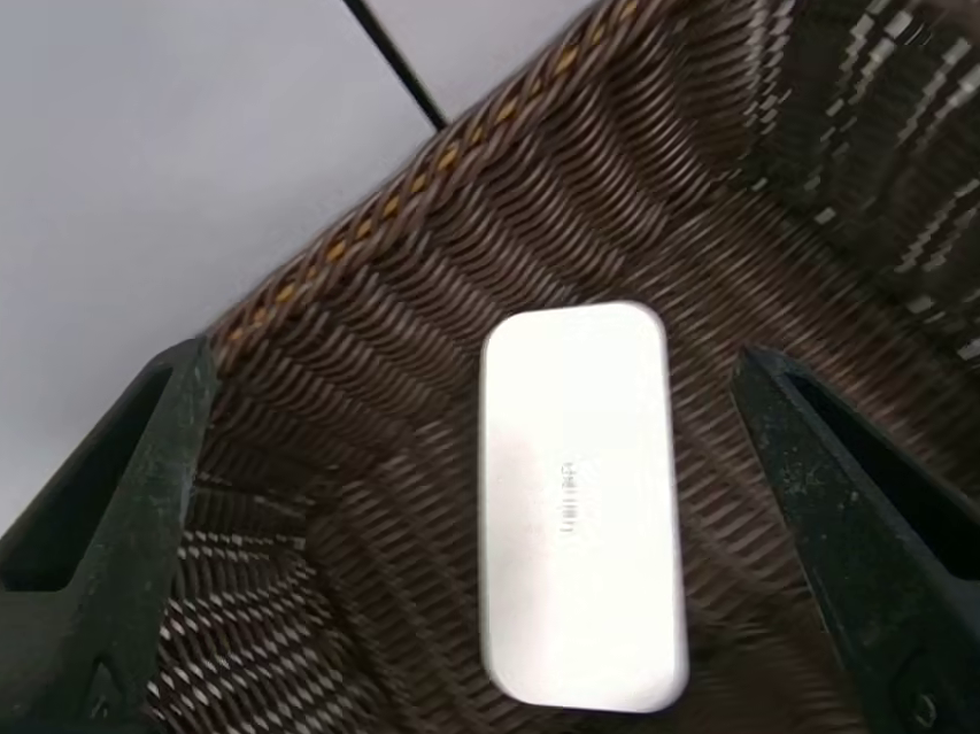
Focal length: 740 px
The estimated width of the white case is 63 millimetres.
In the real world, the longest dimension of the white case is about 131 millimetres.
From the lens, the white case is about 236 millimetres away.
